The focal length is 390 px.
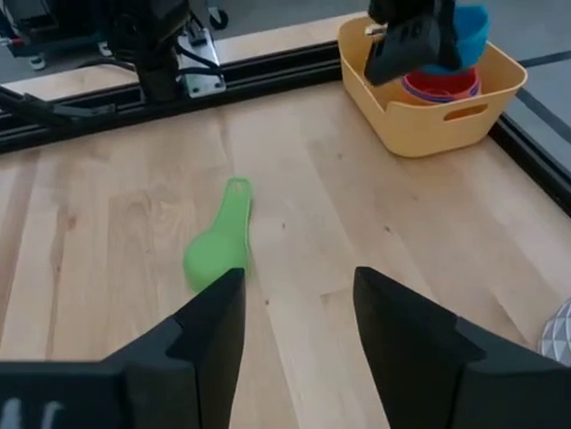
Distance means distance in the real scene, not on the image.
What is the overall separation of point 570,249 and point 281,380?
0.921ft

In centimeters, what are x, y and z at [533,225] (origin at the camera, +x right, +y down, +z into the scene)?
(23.2, 1.1, 37.5)

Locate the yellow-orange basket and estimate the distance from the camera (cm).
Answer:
(438,119), 38.9 cm

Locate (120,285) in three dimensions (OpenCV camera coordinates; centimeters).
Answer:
(-15.4, 6.6, 34.8)

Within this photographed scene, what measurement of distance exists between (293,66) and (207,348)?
1.771ft

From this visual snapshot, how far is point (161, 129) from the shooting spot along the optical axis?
0.49 metres

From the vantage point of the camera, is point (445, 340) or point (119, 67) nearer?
point (445, 340)

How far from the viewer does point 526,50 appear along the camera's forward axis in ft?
6.93

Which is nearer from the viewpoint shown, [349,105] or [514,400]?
[514,400]

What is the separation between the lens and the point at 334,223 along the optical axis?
385 millimetres

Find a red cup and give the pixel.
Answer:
(438,82)

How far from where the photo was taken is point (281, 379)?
0.29 metres

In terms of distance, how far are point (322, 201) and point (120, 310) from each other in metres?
0.22

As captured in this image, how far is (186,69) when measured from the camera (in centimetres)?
50.5

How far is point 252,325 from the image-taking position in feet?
1.05

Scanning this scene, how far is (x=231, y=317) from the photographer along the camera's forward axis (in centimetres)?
7.9

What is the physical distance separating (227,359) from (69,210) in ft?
1.32

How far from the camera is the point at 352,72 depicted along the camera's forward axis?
1.512ft

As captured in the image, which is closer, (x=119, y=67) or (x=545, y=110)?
(x=119, y=67)
